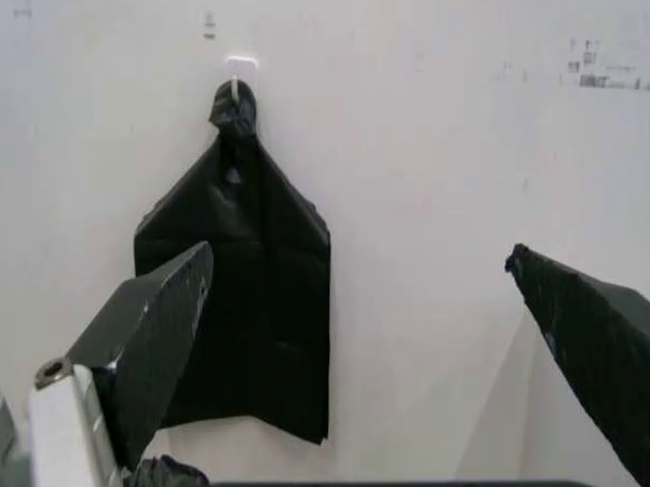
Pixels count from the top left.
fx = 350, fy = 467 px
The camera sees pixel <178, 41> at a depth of 52.8 centimetres.
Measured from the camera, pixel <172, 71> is 53.4 centimetres away.
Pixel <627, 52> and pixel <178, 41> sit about 67.7 centimetres from each other.
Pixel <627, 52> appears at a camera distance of 52.6 centimetres.
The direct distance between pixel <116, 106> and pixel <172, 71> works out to 9.9 centimetres.
